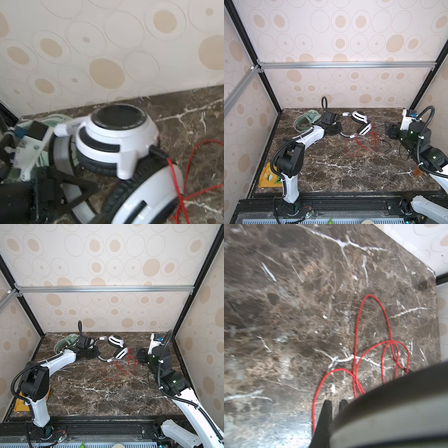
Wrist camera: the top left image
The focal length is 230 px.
Give me the depth of the spot at <65, 40>. Measure in centimeters. Leave out the unit.
69.1

What's the distance between the spot at <45, 64> and the spot at <105, 221> (centimeters)? Leave out the unit.
72.9

The spot at <105, 221> vs the spot at <199, 39>: is the first one nearer the camera? (yes/no)
Yes

